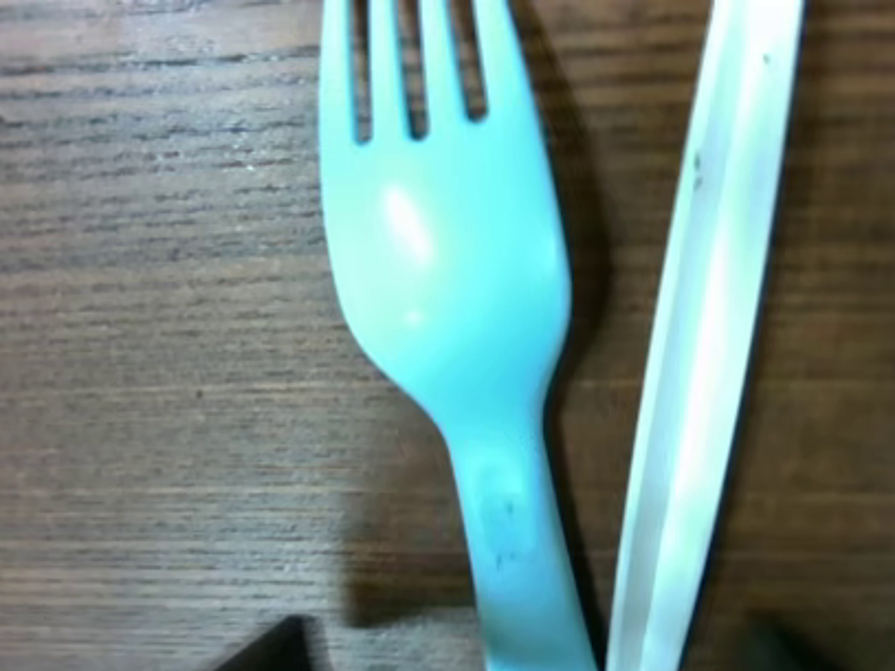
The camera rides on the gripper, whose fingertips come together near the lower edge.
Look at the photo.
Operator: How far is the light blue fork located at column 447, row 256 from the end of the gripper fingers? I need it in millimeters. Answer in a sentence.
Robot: The light blue fork located at column 447, row 256 is located 53 millimeters from the end effector's fingertips.
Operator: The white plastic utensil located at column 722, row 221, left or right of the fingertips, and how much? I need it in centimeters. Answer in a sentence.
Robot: The lateral move that lines the hand up with the white plastic utensil located at column 722, row 221 is 2.1 centimeters to the right.
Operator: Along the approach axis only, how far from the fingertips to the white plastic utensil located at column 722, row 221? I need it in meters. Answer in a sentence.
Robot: To be level with the white plastic utensil located at column 722, row 221, the gripper must still advance 0.008 meters.
